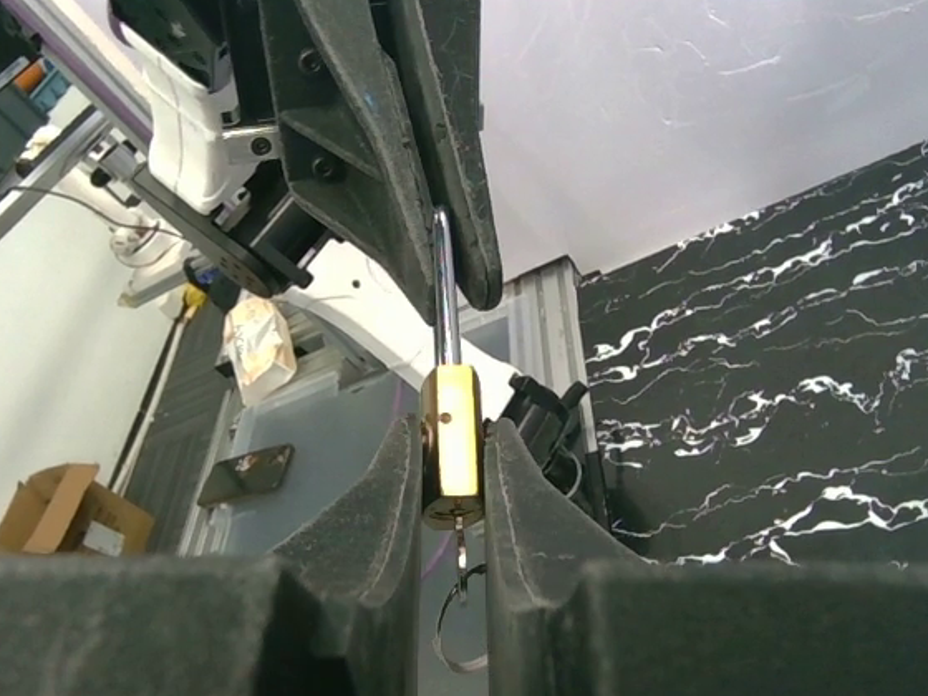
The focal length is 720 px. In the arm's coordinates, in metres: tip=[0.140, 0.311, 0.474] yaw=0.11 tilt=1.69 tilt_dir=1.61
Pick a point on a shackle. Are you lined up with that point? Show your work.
Shackle: at (443, 294)
Spot straight below the gripper: (457, 432)
Offset right in the image ≈ 0.005 m
Offset up in the image ≈ 0.026 m
Image right, in the arm's axes = (cos(yaw), sin(yaw)) = (cos(0.11), sin(0.11)) = (0.994, 0.110)
Image up, in the arm's axes = (-sin(yaw), cos(yaw)) = (-0.110, 0.994)
Move = offset right × image right + offset up × image up = 0.005 × (0.994, 0.110) + 0.026 × (-0.110, 0.994) = (0.002, 0.026) m
Target = tip + move = (0.140, 0.311) + (0.002, 0.026) = (0.142, 0.337) m
Length of the move = √(0.002² + 0.026²) = 0.026 m
Lined up (within 0.02 m)? 0.026 ≥ 0.02, so no
